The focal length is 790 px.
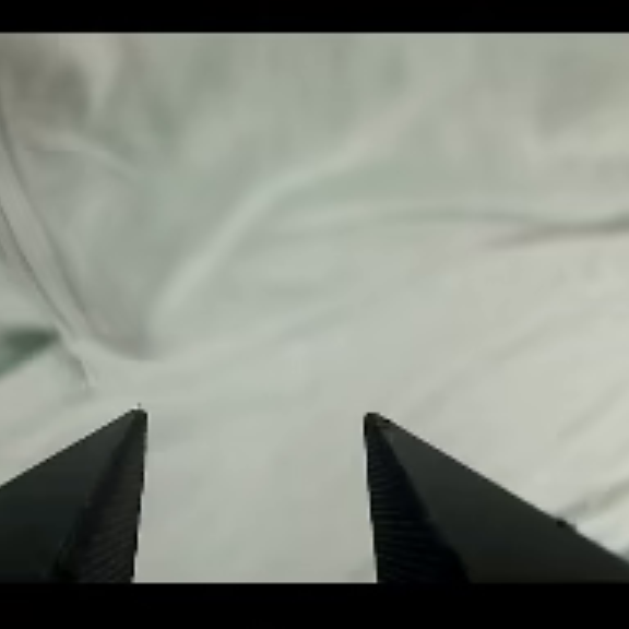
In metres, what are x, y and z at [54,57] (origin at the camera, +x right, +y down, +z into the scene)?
(-0.055, -0.055, 0.165)

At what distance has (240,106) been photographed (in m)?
0.195

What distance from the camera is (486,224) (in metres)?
0.267

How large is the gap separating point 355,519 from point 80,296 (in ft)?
0.522

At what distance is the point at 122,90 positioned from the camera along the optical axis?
17.6 cm

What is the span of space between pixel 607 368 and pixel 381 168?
184 mm

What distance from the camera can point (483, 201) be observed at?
26.1 centimetres

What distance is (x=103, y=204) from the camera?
0.187 metres

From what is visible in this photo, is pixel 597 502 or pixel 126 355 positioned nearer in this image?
pixel 126 355

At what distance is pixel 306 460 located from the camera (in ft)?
0.900

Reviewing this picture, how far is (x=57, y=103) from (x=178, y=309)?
66 mm

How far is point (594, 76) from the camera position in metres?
0.262

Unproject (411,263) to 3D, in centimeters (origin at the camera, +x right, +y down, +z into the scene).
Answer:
(3.1, -1.6, 25.6)

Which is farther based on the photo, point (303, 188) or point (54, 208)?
point (303, 188)

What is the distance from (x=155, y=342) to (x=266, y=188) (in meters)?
0.052

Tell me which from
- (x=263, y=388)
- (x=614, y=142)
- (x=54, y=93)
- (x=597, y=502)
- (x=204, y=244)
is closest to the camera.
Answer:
(x=54, y=93)

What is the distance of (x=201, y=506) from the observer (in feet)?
0.839

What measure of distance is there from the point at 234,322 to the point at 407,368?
0.080 meters

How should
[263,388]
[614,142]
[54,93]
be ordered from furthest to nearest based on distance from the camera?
[614,142] > [263,388] > [54,93]

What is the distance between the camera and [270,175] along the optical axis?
20.9cm

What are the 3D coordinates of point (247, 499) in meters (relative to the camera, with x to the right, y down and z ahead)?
(-0.023, 0.063, 0.267)

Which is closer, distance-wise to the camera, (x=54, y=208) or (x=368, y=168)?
(x=54, y=208)

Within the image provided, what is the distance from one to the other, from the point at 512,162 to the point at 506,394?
105 mm
